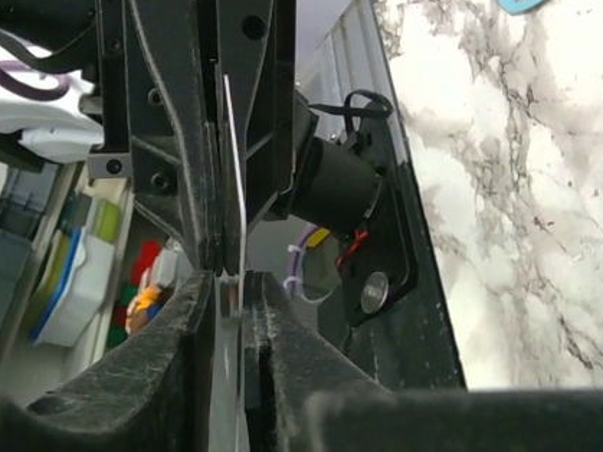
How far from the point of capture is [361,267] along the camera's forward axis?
0.46 meters

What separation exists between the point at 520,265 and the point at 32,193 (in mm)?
2337

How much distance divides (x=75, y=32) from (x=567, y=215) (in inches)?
10.09

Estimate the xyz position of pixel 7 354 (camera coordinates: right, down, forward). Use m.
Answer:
(-0.987, 0.432, 2.041)

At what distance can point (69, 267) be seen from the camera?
7.236 feet

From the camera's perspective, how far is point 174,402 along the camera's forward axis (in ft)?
0.25

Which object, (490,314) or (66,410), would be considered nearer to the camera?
(66,410)

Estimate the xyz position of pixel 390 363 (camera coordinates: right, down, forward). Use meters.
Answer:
(0.056, 0.087, 0.404)

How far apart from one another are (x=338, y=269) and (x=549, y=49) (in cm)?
21.5

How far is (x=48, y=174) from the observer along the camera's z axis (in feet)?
8.02

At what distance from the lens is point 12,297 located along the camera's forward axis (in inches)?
78.17

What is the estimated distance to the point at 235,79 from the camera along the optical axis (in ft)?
0.61

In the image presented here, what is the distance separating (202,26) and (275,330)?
130 mm

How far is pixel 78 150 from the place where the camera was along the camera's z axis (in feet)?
1.72

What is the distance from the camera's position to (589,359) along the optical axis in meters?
0.29

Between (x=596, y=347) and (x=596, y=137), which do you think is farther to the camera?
(x=596, y=137)

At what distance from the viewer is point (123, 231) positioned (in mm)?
2448

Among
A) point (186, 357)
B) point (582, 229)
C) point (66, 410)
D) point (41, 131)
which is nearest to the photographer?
point (66, 410)

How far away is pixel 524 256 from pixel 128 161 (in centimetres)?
21.7

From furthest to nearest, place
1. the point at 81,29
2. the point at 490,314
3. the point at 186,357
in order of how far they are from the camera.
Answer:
the point at 490,314, the point at 81,29, the point at 186,357

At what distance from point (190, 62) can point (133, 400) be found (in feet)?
0.44

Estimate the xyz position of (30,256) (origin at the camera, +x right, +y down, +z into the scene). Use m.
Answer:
(-0.957, 0.110, 2.144)

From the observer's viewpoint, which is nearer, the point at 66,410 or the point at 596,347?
the point at 66,410
